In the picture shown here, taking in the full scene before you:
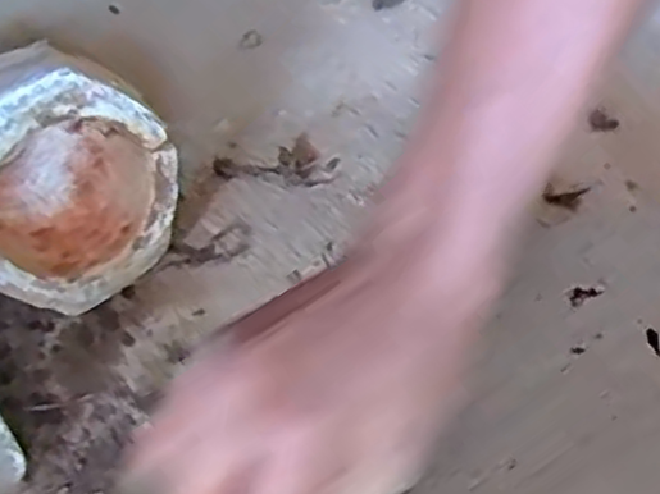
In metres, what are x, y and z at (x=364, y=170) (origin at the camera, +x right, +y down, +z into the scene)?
(0.035, -0.077, 0.921)

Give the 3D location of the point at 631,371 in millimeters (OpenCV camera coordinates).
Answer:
(149, 62, 450)

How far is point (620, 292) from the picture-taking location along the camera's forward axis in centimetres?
48.3

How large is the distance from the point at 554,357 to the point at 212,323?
417 mm

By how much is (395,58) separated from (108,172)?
14.13 inches

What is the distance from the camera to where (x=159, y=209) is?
2.642 feet

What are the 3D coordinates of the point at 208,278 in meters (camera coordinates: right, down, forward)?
(-0.112, 0.029, 0.832)

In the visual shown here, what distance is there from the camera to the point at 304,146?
945mm

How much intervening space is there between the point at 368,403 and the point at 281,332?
0.132 ft

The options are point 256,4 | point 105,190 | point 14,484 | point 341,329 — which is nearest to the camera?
point 341,329

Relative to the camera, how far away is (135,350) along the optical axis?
30.55 inches

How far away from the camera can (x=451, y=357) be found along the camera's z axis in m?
0.323

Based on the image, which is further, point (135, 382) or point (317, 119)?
point (317, 119)

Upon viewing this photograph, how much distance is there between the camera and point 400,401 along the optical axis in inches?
12.17

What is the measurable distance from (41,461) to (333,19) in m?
0.654

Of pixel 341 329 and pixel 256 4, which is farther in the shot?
pixel 256 4

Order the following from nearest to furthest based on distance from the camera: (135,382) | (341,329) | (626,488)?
(341,329) → (626,488) → (135,382)

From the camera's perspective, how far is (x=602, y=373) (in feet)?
1.478

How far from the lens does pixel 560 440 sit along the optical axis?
1.402 ft

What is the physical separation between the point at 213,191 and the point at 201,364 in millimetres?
606

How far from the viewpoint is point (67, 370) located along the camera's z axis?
2.532 feet

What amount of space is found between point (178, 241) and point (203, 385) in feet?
1.828

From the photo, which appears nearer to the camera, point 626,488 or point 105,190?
point 626,488
